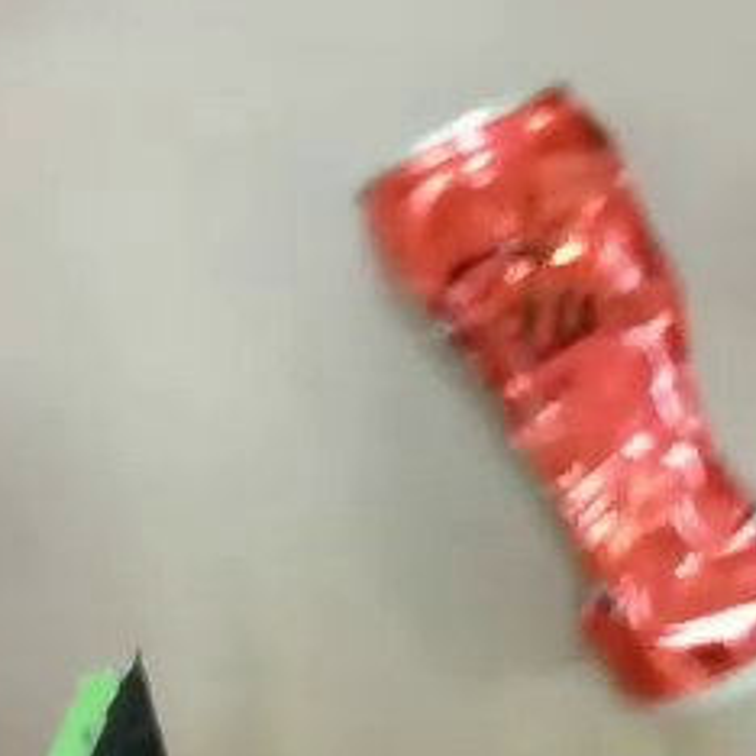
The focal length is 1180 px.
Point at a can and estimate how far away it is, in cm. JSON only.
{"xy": [589, 395], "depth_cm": 22.3}
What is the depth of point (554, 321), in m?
0.22
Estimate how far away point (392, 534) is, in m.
0.26
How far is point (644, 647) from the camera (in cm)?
22.0
